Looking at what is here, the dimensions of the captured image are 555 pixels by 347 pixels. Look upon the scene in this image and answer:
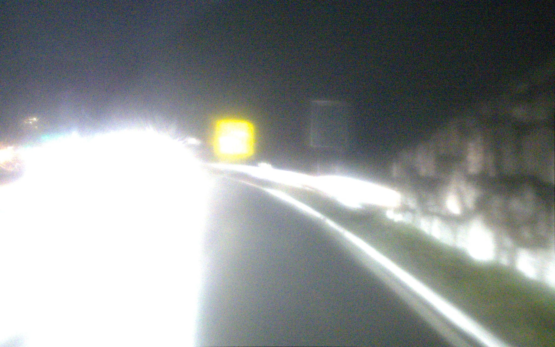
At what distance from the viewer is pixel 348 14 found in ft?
190

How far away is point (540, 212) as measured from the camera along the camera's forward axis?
1052cm

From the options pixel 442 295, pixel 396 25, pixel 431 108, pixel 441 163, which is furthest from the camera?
pixel 396 25

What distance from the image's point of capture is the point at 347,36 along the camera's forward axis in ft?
194

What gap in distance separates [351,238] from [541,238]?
8.18 metres

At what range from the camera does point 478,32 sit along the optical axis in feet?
106

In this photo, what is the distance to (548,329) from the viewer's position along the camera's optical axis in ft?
26.3

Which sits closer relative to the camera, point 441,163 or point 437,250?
point 437,250

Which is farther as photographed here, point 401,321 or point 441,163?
point 441,163

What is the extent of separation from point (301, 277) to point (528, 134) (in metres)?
3.36

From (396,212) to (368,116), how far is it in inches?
804

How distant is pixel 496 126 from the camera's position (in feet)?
43.1

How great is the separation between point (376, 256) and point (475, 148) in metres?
2.35

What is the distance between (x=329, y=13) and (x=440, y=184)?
4393cm

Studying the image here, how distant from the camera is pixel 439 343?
27.6 feet

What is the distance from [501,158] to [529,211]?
1.40m

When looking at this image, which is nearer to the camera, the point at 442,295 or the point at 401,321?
the point at 401,321

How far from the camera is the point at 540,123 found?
35.6 feet

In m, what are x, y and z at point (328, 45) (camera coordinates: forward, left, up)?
(59.42, -3.18, 7.42)

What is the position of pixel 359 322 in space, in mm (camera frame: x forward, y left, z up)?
(9174, -777, -1400)

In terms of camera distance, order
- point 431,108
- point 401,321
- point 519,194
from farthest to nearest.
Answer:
point 431,108, point 519,194, point 401,321

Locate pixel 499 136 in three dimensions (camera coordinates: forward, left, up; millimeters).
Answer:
(12728, -2883, 424)

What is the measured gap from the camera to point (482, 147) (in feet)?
44.1
